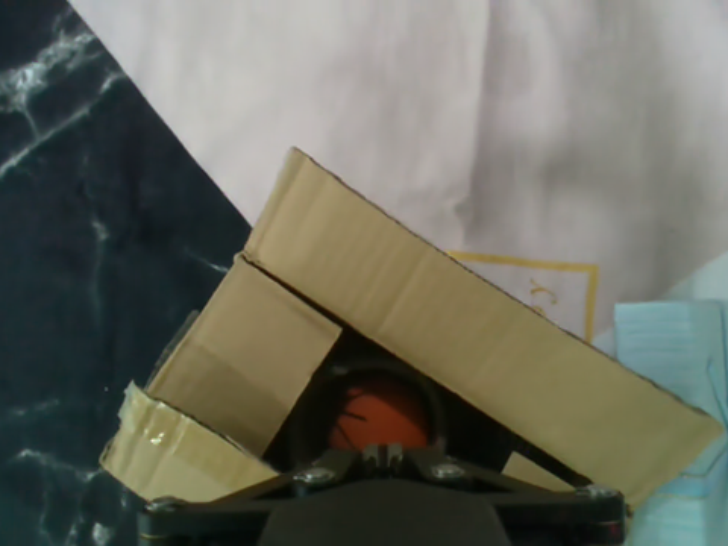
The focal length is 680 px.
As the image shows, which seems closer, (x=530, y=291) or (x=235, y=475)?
(x=235, y=475)

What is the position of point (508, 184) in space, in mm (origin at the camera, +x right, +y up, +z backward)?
(93, 57, -435)

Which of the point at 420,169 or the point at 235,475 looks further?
the point at 420,169

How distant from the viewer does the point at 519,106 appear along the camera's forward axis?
0.437m

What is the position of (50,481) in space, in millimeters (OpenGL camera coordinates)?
(-197, -131, -445)

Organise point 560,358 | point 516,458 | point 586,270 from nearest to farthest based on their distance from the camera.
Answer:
point 560,358
point 516,458
point 586,270

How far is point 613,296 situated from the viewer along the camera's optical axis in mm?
427

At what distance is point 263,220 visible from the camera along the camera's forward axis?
0.297 m

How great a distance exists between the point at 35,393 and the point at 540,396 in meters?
0.330

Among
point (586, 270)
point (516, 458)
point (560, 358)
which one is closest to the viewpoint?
point (560, 358)

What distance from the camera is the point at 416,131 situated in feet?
1.448

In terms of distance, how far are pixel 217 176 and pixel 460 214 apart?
159 mm

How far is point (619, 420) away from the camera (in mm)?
271

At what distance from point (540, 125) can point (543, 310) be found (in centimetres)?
11.9

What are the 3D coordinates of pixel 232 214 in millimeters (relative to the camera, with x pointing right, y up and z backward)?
(-85, 38, -448)

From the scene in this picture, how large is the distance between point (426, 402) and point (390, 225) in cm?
14.2

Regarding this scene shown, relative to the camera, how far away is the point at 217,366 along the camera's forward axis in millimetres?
299

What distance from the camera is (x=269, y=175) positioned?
0.447 meters

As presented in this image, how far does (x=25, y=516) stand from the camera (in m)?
0.444

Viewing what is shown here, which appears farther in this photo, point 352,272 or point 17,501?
point 17,501

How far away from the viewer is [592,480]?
0.286 m

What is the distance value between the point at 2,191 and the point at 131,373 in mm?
146

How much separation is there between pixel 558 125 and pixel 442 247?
0.109m
